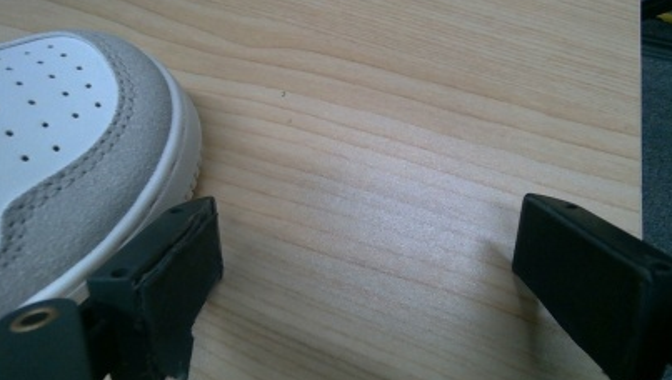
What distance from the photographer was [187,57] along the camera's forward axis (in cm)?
14.3

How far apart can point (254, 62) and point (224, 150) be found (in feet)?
0.136

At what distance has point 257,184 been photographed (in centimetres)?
11.6

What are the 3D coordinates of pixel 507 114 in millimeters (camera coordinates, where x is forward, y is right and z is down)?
(128, 61, -27)

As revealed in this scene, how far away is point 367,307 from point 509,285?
40 mm

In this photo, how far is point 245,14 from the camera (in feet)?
0.506

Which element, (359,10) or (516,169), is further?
(359,10)

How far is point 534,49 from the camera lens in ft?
0.469

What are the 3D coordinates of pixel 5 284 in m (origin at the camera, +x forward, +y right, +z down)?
(0.074, -0.067, 0.019)

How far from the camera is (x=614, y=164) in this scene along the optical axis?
11.9 centimetres

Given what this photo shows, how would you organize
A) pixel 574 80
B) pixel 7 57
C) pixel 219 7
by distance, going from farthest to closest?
pixel 219 7 → pixel 574 80 → pixel 7 57

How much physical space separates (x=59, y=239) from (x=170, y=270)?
0.036 meters

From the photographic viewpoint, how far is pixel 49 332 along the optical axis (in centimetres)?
4.9

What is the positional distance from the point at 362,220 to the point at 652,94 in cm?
103.3

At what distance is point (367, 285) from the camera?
0.333 ft

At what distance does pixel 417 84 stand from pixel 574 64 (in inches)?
2.48

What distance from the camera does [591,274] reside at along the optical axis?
6.6 cm

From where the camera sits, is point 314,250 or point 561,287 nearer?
point 561,287

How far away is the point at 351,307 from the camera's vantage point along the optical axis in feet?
0.324

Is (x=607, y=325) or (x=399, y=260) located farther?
(x=399, y=260)

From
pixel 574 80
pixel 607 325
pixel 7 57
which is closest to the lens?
pixel 607 325

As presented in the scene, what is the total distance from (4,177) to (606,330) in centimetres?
12.5

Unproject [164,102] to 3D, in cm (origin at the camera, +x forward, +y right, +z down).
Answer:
(10.0, -4.7, -2.4)
